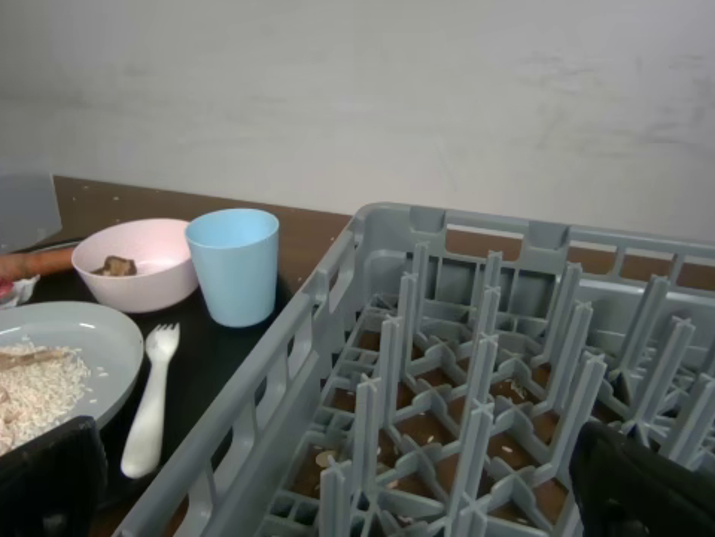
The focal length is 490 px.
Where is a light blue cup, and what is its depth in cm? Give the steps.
Location: (234, 233)
Opposite edges: (232, 209), (232, 325)
Span in pixels = 325 - 209 = 116 px
True span ≈ 10.3 cm
Distance = focal length * true span / span in pixels = 490 * 10.3 / 116 = 43.5 cm
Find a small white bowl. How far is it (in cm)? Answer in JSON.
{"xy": [148, 240], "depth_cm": 49.6}
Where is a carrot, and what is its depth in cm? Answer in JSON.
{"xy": [15, 266], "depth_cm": 47.3}
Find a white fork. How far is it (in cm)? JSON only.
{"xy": [145, 440], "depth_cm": 30.3}
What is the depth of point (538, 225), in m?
0.386
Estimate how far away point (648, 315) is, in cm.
34.7
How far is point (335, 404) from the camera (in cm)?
34.0
